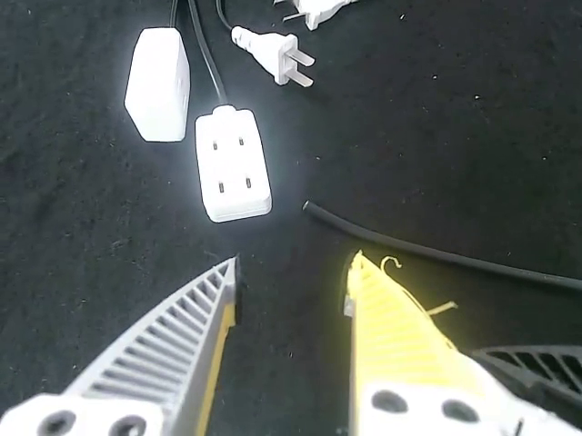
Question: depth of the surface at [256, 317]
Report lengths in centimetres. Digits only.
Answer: 18.3

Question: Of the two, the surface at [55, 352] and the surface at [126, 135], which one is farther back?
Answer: surface at [126, 135]

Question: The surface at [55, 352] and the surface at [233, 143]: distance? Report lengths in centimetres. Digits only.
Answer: 11.9

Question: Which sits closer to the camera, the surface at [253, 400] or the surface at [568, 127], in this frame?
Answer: surface at [253, 400]

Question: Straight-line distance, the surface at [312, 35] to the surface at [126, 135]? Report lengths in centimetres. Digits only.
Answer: 11.3

